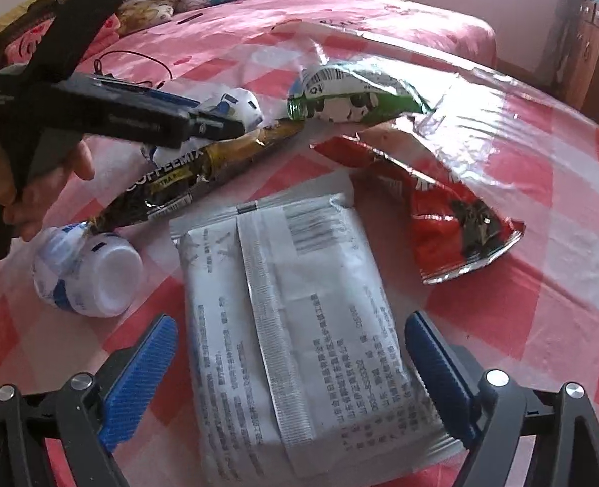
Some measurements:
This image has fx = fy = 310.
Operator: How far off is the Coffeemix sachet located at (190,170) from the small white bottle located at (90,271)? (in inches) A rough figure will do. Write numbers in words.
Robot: three inches
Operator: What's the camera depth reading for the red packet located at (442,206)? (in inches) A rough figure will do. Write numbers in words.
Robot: five inches
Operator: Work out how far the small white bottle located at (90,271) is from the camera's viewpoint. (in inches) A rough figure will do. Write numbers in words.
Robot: five inches
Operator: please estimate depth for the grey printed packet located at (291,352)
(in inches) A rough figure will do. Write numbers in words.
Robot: four inches
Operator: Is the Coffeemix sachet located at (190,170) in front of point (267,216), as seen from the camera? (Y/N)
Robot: N
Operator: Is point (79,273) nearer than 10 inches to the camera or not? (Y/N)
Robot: Y
